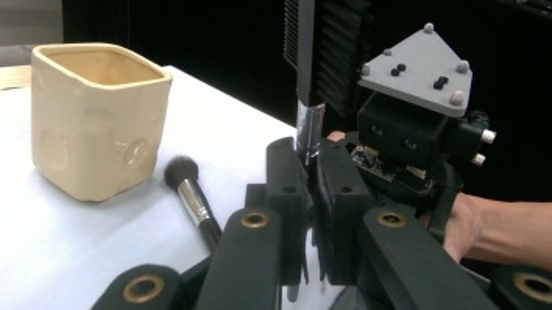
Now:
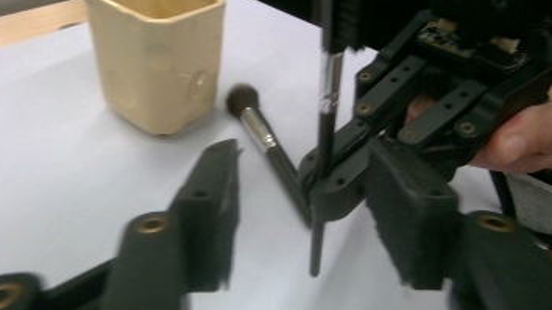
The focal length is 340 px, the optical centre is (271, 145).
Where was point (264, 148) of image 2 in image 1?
[197, 221]
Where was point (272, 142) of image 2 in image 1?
[206, 214]
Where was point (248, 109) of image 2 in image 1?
[186, 181]
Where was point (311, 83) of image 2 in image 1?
[251, 162]
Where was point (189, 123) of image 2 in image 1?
[122, 191]
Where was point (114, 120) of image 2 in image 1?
[40, 183]
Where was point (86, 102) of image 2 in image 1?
[12, 162]
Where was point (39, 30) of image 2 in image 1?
out of view
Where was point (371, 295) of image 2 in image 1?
out of view
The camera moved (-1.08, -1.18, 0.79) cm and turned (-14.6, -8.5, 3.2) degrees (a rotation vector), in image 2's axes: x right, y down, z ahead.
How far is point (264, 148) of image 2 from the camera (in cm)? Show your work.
In image 1: (197, 221)
Lens distortion: small
With the camera's turn undone = (197, 221) rotated by (14.6, 8.5, -3.2) degrees = (252, 135)
Shift in y = 135 - 148 = -13 px
Pixels from centre = 135 - 145 = -10 px
Depth = (focal length * move down - pixels from centre * move ahead) / shift = (340 * (-1.18) - (-10) * 0.79) / (-13) = (-401.2 - (-7.9)) / (-13) = -393.3 / (-13) = 30.3 cm
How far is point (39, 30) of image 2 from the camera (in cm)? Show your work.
In image 1: out of view, so can't triangulate
Depth ≈ 41.3 cm
